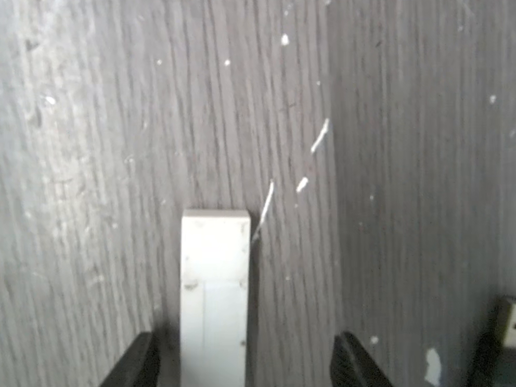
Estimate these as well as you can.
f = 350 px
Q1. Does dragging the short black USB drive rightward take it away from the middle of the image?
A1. Yes.

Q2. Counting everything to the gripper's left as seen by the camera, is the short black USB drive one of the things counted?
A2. No.

